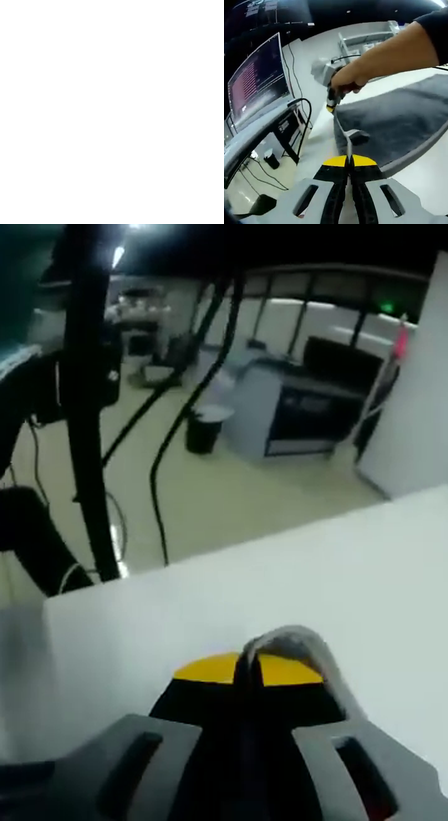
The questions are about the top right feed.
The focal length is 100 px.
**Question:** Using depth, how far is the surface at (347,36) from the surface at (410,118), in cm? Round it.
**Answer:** About 307 centimeters apart.

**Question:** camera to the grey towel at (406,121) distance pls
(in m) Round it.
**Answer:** That's 0.17 meters.

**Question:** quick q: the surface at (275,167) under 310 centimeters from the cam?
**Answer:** yes

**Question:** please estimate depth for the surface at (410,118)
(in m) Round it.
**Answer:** 0.17 meters.

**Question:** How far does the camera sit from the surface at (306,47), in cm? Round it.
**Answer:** The surface at (306,47) sits about 230 centimeters away.

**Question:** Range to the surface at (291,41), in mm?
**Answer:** The depth is 2117 millimeters.

